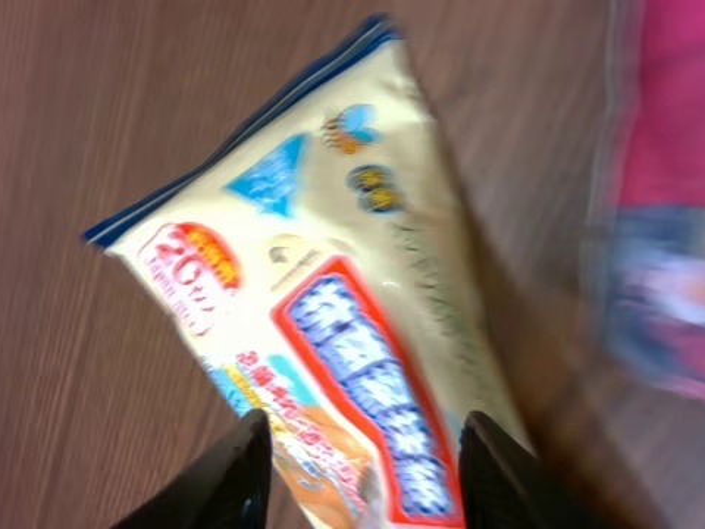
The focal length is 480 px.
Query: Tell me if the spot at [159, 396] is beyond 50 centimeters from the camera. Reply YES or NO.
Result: NO
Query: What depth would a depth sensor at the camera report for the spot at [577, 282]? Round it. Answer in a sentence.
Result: The spot at [577, 282] sits about 15 centimeters away.
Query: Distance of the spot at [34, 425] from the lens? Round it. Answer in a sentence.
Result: Its depth is about 29 centimeters.
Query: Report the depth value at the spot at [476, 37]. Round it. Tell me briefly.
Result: Depth: 16 centimeters.
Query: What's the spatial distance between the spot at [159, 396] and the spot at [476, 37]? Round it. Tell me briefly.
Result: Roughly 21 centimeters.
